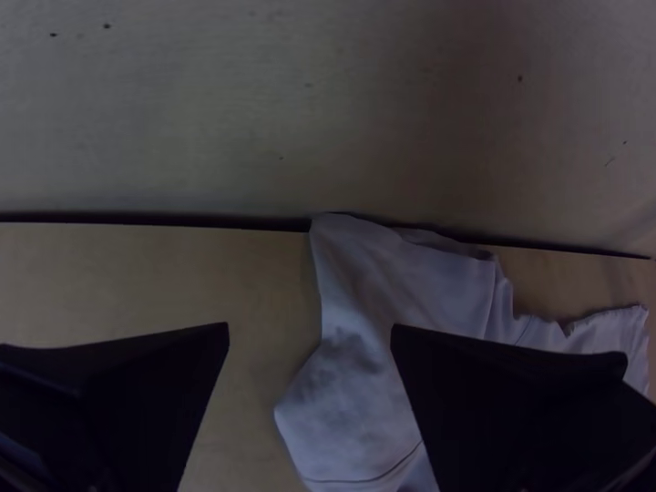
Okay, point (408,281) versus point (149,114): which one's closer to the camera?
point (149,114)

Okay, point (287,237) versus point (450,363): which one's closer to the camera?
point (450,363)

Okay, point (139,121) versus point (357,328): which one's closer to the camera?
point (139,121)

Determine whether point (193,106) is positioned at a distance of less than 5 centimeters from the camera.
no

Distance, point (149,114) to point (357,328)? Report lengths in cm. Number only.
16.7

How far is point (450,363) from point (287,237)? Report lengths in cm. Number only.
15.8

Length of the straight line joining point (408,281) and point (193,106)? Report lengths in cm. Number only.
18.1

